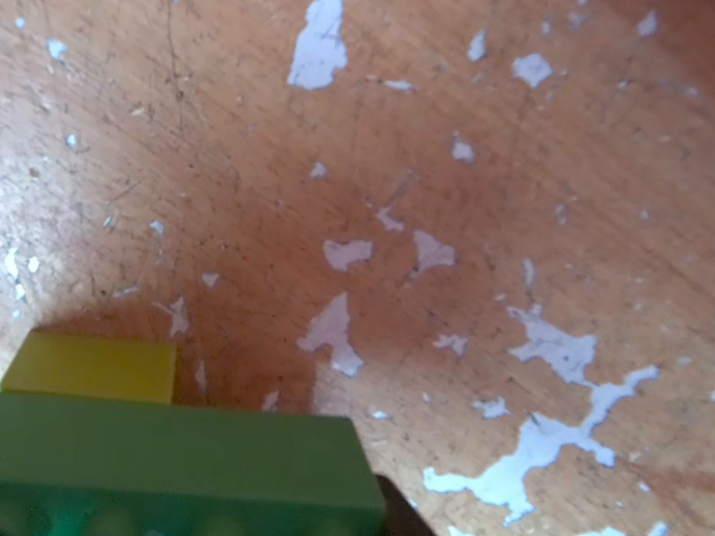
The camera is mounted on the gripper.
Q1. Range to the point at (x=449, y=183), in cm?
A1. 11.6 centimetres, roughly.

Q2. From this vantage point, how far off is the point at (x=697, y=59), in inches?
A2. Somewhere near 4.6 inches.

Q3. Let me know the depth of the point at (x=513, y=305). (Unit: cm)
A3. That's 12.8 centimetres.

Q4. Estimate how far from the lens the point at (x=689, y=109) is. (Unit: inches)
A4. Roughly 4.8 inches from the viewpoint.

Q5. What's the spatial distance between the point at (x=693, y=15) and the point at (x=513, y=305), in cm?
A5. They're about 5.5 centimetres apart.

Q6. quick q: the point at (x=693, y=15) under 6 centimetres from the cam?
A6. no

